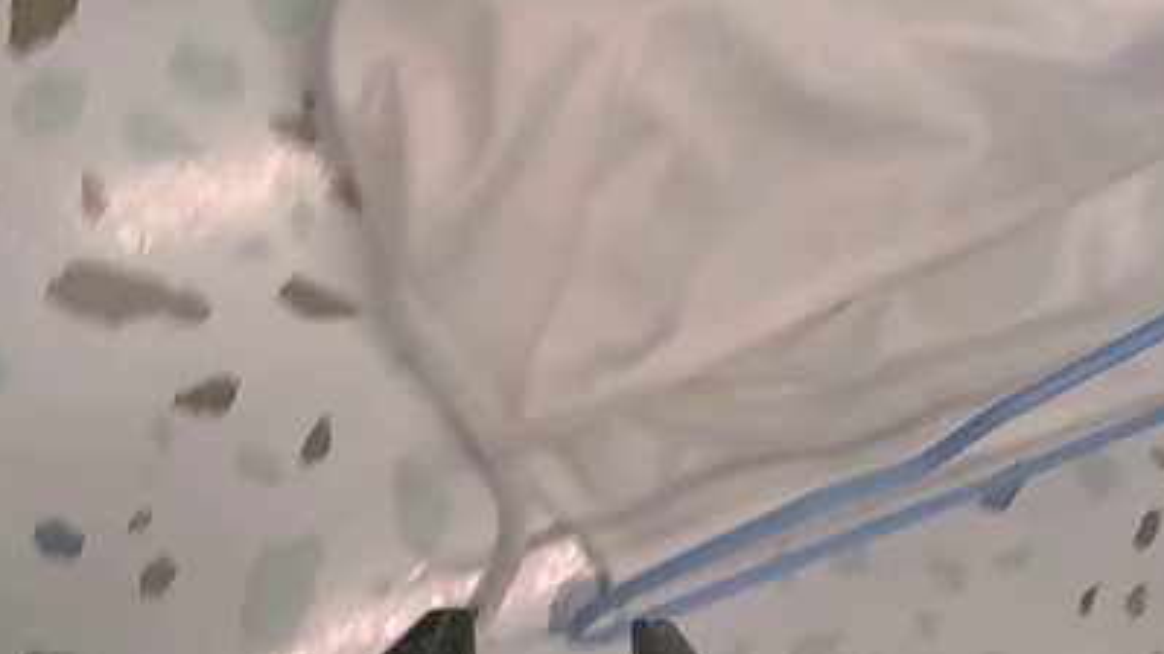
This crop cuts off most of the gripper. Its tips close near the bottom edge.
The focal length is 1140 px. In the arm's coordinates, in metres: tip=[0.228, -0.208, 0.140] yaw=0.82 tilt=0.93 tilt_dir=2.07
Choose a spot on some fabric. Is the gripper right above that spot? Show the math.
Fabric: at (774, 121)
Going straight down, the gripper lands at: (365, 570)
Error right in the picture ≈ 0.081 m
Error up in the picture ≈ 0.100 m
Picture right, in the arm's axes = (cos(yaw), sin(yaw)) = (cos(0.82), sin(0.82)) = (0.682, 0.731)
Picture up, in the arm's axes = (-sin(yaw), cos(yaw)) = (-0.731, 0.682)
Move = error right × picture right + error up × picture up = 0.081 × (0.682, 0.731) + 0.100 × (-0.731, 0.682) = (-0.018, 0.127) m
Goal = tip + move = (0.228, -0.208) + (-0.018, 0.127) = (0.210, -0.081) m
Length of the move = √((-0.018)² + 0.127²) = 0.128 m
Lined up (within 0.02 m)? 0.128 ≥ 0.02, so no
